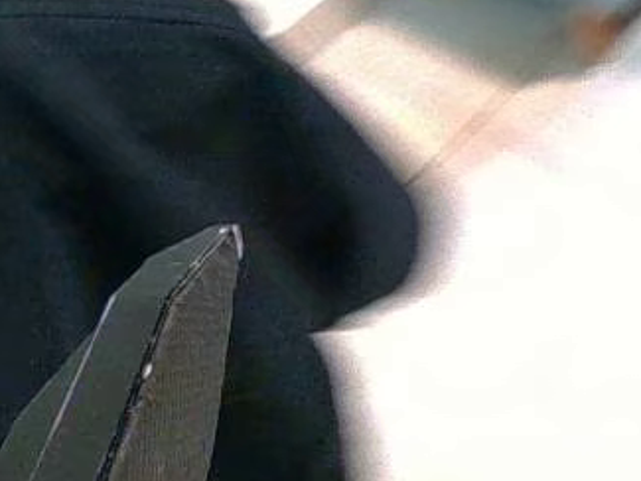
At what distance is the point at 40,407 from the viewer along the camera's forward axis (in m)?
0.081

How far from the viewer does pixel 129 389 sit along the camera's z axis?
8.0 centimetres

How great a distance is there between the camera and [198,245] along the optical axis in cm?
10.2

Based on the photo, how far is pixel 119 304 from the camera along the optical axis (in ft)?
0.296

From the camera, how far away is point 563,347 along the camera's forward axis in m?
0.866

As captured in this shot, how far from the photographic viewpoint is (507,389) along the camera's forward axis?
86.5 centimetres

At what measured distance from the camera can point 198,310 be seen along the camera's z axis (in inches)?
3.74

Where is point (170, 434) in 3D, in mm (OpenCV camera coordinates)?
(-15, 19, 86)

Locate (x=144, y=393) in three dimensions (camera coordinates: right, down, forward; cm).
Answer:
(-1.6, 1.4, 8.0)

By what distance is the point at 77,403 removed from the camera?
0.260 feet

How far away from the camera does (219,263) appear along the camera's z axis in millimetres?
103
